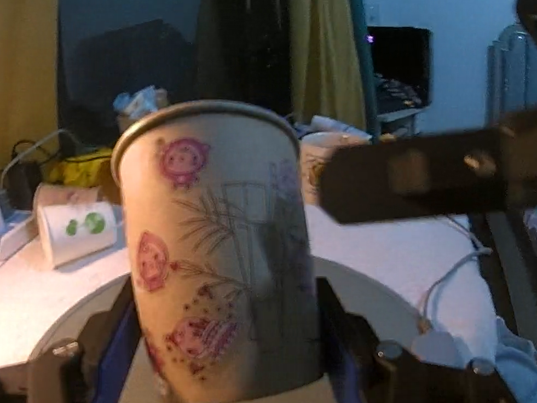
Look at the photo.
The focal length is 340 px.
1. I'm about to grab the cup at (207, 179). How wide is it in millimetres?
51 millimetres
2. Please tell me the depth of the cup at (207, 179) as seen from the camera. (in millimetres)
89 millimetres
